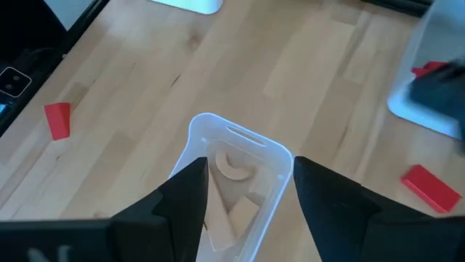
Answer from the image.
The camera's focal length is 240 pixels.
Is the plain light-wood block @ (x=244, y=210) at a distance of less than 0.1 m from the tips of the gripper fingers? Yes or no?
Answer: No.
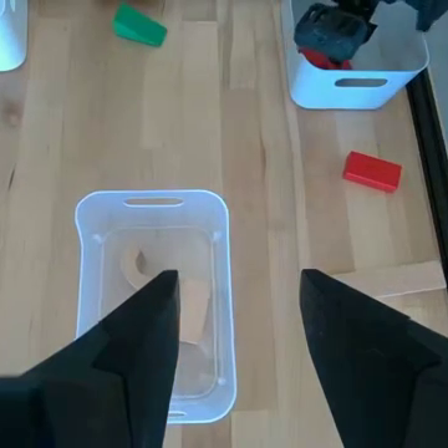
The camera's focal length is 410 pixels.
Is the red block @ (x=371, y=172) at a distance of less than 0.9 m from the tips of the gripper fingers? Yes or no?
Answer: Yes.
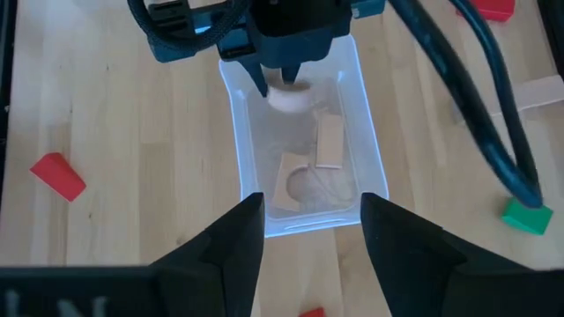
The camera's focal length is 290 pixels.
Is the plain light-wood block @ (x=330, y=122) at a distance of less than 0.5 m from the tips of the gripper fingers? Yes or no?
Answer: Yes.
